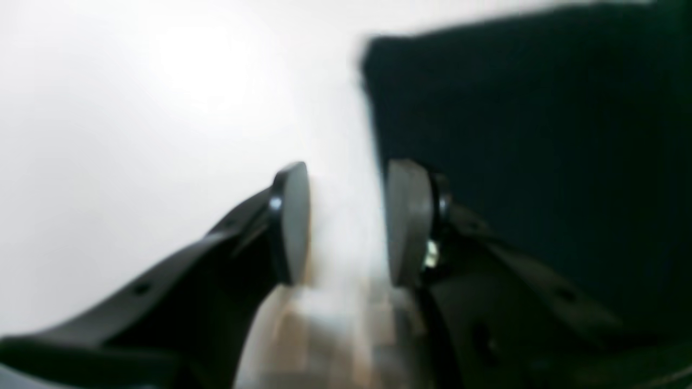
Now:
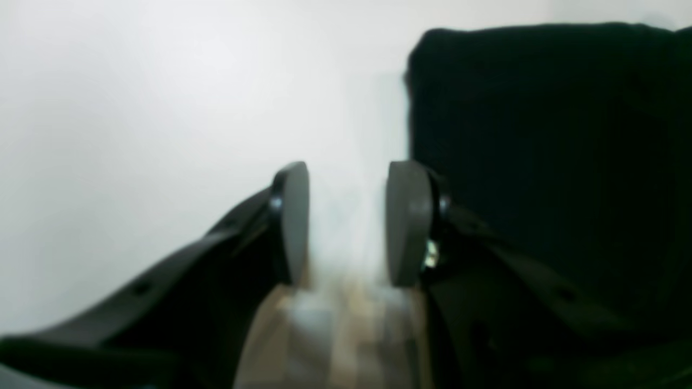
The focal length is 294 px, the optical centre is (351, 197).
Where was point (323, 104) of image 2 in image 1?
[283, 117]
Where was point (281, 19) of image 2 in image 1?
[233, 39]
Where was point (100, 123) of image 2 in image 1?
[69, 158]
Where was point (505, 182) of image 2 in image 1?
[473, 175]
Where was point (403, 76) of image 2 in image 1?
[359, 84]
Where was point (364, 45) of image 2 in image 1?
[318, 55]
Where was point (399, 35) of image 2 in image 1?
[353, 41]
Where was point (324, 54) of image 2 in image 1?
[278, 68]
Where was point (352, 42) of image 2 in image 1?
[306, 54]
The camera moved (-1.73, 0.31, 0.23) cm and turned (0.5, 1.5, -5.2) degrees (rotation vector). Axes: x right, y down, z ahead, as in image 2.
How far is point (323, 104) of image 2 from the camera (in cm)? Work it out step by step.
Match in image 1: (283, 117)
Lens distortion: small
Without the rotation = (283, 117) rotated by (-0.5, -1.5, 5.2) degrees = (282, 113)
Disparity in x = 282 - 323 = -41 px
Pixels from centre = 282 - 351 = -69 px
Depth = (focal length * move right - pixels from centre * move ahead) / disparity = (294 * (-1.73) - (-69) * 0.23) / (-41) = (-508.62 - (-15.87)) / (-41) = -492.75 / (-41) = 12.0 cm
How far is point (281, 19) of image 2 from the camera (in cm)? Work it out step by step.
Match in image 1: (233, 39)
Lens distortion: small
Without the rotation = (233, 39) rotated by (-0.5, -1.5, 5.2) degrees = (239, 30)
Disparity in x = 239 - 281 = -42 px
Pixels from centre = 239 - 351 = -112 px
Depth = (focal length * move right - pixels from centre * move ahead) / disparity = (294 * (-1.73) - (-112) * 0.23) / (-42) = (-508.62 - (-25.76)) / (-42) = -482.86 / (-42) = 11.5 cm
